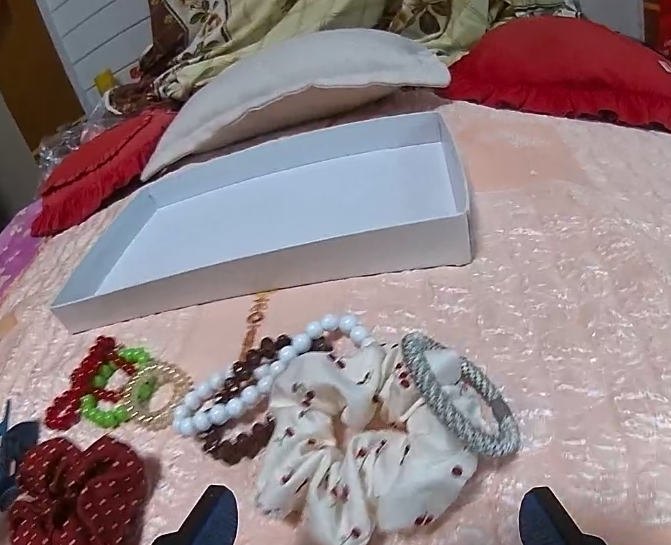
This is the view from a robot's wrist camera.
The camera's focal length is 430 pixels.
**Estimate the distance from the camera to the cream scrunchie at <360, 463>. Give it in inches.**
5.1

**Give me the depth of point <109, 161>. Give it in inches.**
22.6

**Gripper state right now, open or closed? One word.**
Open

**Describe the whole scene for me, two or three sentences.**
A shallow, empty white box sits on a pale pink quilted bedspread, with red and off-white cushions and patterned fabric behind it. In front of the box are beaded bracelets in red, green, gold, white and brown, plus a cream patterned scrunchie, a dark red one and a silvery grey ring-shaped band. Two dark gripper tips show at the bottom edge.

**is the white tray at <298, 194> closer than 30 in to the camera
(yes/no)**
yes

